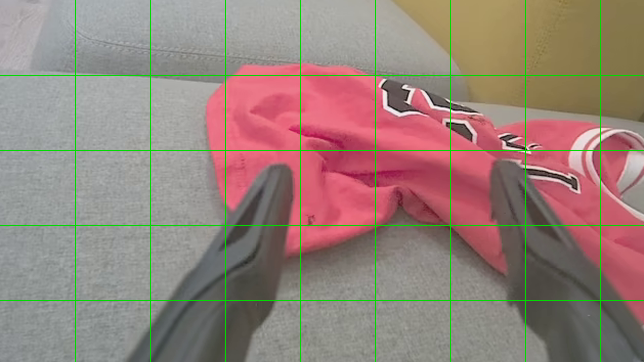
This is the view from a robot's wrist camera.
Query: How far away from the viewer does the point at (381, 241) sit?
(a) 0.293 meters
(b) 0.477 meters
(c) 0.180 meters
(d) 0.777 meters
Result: a
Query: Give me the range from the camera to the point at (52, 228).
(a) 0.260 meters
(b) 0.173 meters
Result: a
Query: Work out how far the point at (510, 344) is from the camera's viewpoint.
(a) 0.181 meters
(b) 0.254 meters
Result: b
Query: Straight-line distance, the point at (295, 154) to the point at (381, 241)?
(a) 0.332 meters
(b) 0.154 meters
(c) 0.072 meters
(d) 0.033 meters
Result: c
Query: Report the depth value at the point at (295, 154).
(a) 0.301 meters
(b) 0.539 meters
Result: a
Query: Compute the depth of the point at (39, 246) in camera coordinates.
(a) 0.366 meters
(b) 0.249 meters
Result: b
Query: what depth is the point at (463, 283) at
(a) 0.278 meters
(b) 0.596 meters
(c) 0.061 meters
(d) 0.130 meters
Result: a
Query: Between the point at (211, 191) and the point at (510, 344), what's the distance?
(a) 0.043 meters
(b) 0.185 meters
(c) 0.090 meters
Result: b
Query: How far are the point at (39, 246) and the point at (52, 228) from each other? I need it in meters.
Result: 0.013 meters.
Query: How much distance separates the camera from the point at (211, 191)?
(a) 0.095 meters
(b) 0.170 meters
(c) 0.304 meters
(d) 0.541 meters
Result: c
